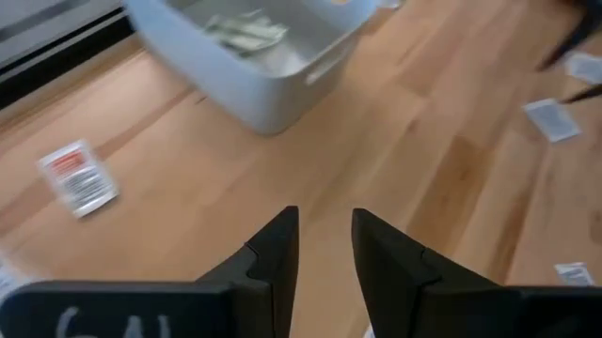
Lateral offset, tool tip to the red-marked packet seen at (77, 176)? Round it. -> Left: 0.18 metres
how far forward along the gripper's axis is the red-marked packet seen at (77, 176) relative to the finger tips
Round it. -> 0.12 metres
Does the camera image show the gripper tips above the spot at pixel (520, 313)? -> Yes
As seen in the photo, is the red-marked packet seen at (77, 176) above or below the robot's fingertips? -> Above
